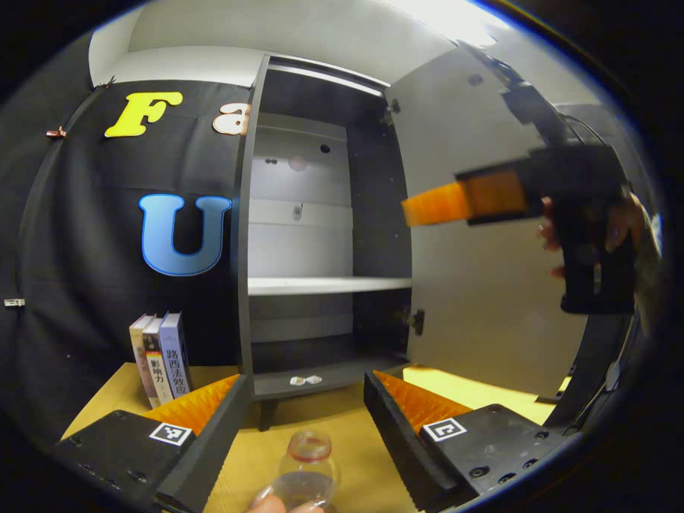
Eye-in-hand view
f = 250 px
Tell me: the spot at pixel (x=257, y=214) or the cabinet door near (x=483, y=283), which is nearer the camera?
The cabinet door near (x=483, y=283).
